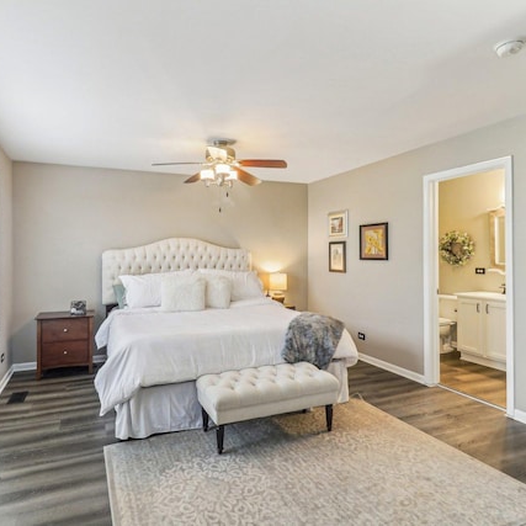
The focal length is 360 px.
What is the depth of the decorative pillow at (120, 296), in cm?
457.0
